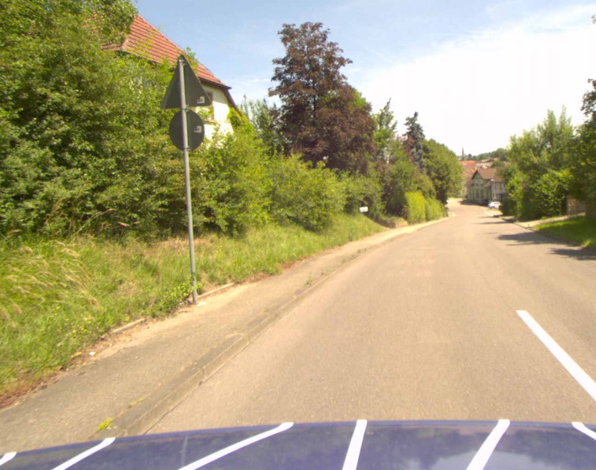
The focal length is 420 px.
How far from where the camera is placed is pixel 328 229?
16786 mm

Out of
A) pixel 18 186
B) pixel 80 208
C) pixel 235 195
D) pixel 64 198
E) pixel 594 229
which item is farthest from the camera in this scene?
pixel 594 229

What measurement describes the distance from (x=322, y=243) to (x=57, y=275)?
9.24m

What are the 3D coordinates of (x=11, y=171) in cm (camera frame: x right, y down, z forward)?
(-359, -85, 604)

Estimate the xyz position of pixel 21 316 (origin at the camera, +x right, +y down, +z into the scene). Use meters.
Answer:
(-2.85, 0.85, 5.05)

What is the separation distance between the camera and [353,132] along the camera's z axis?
22064 millimetres

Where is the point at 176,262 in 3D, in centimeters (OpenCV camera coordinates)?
(-212, 47, 823)

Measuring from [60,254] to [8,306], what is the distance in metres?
1.99

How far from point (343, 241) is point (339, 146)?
11003mm

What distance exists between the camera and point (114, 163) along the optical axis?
7.45m

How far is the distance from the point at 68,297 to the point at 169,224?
360 cm

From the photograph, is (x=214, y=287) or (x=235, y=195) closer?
(x=214, y=287)

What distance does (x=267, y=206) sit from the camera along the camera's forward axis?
13452 mm

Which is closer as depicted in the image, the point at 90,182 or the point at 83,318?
the point at 83,318

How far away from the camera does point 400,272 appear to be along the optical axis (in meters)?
9.90

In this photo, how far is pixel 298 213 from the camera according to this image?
14.7m

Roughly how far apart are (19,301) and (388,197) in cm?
2658

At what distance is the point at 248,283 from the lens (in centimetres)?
839

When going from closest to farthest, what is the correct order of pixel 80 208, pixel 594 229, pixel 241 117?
pixel 80 208
pixel 594 229
pixel 241 117

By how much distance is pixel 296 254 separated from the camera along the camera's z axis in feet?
37.0

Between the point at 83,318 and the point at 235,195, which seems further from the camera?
the point at 235,195

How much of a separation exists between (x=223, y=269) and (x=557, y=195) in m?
26.2

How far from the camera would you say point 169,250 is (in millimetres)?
8948
